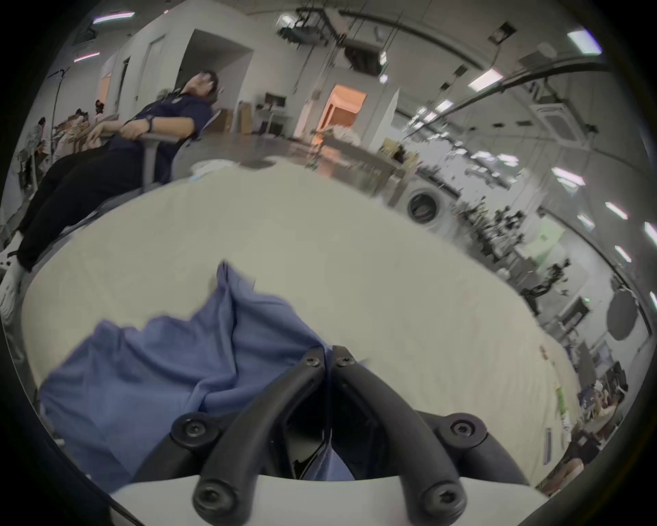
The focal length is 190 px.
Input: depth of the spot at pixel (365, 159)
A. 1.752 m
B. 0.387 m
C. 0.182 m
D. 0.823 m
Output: A.
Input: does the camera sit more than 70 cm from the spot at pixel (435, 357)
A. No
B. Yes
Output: A.
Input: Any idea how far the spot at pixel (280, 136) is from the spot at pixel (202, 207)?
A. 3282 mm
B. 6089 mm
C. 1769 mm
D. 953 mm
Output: B.
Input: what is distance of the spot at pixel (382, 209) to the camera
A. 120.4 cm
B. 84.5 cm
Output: B.
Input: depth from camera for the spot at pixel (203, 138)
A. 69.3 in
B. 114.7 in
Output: B.
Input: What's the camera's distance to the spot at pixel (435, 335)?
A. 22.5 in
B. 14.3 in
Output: B.
